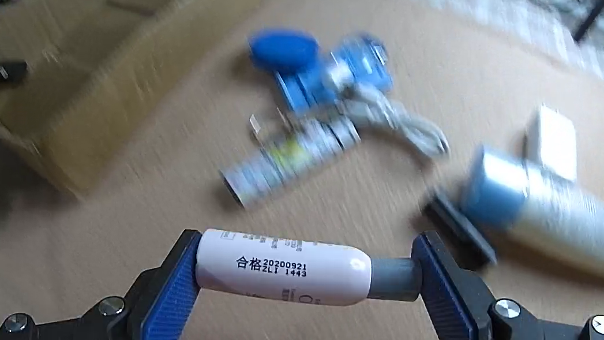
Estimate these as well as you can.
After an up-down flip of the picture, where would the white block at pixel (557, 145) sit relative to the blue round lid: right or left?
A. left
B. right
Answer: B
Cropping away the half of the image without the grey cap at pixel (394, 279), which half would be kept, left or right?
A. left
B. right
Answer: B
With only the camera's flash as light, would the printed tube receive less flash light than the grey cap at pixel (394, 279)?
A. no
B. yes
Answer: B
